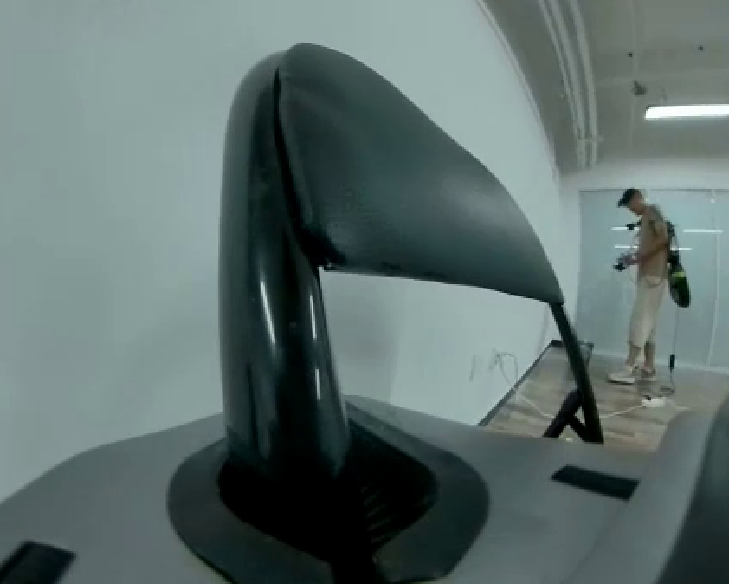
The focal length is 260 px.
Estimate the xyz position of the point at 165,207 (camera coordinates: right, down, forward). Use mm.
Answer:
(-178, -76, 186)

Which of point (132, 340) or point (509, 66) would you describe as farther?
point (509, 66)

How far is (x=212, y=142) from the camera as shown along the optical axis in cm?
20.7

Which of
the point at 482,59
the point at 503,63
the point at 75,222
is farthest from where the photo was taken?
the point at 503,63

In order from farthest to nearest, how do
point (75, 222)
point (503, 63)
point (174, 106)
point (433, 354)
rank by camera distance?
1. point (503, 63)
2. point (433, 354)
3. point (174, 106)
4. point (75, 222)

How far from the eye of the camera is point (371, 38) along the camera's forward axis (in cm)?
35.1

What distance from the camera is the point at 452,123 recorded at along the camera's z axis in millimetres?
588

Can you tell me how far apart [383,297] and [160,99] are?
0.420 m

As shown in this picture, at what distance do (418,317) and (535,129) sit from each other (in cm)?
205.2

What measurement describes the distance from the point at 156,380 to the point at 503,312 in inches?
45.38

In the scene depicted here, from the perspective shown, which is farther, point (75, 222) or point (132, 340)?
point (132, 340)

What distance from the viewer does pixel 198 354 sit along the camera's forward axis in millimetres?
232

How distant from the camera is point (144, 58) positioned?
0.137m

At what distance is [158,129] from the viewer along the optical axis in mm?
167

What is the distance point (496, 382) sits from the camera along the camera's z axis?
1.156 metres

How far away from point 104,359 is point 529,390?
2129mm

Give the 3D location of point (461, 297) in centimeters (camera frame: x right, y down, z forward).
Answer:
(26.3, 1.6, 70.8)

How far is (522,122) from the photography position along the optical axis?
1.261 meters

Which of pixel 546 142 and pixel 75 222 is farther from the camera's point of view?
pixel 546 142

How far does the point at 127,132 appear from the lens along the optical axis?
5.78 inches

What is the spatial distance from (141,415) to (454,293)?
66.8 centimetres

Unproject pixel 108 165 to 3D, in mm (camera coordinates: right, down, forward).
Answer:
(-214, -107, 142)

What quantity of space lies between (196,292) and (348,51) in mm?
421
